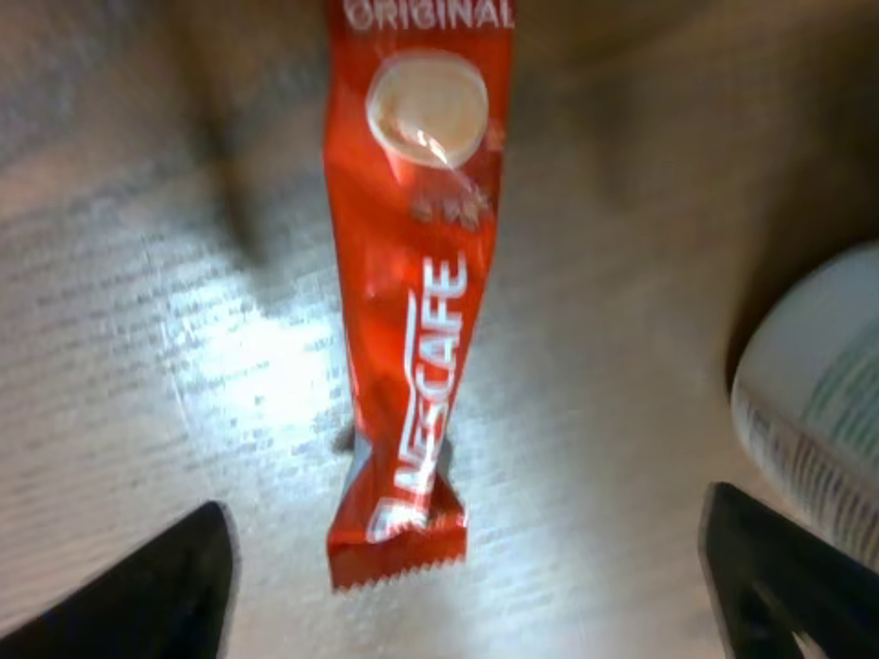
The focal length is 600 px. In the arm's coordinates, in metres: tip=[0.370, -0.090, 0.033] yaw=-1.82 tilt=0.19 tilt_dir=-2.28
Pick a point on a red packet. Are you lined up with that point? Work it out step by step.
Red packet: at (416, 118)
Where the gripper would land: (420, 385)
Offset right in the image ≈ -0.002 m
Offset up in the image ≈ 0.062 m
Image right, in the arm's axes = (cos(yaw), sin(yaw)) = (cos(-1.82), sin(-1.82)) = (-0.247, -0.969)
Image up, in the arm's axes = (-sin(yaw), cos(yaw)) = (0.969, -0.247)
Move = offset right × image right + offset up × image up = -0.002 × (-0.247, -0.969) + 0.062 × (0.969, -0.247) = (0.061, -0.013) m
Goal = tip + move = (0.370, -0.090) + (0.061, -0.013) = (0.431, -0.103) m
Length of the move = √(0.061² + (-0.013)²) = 0.062 m
Lined up (within 0.02 m)? 0.062 ≥ 0.02, so no
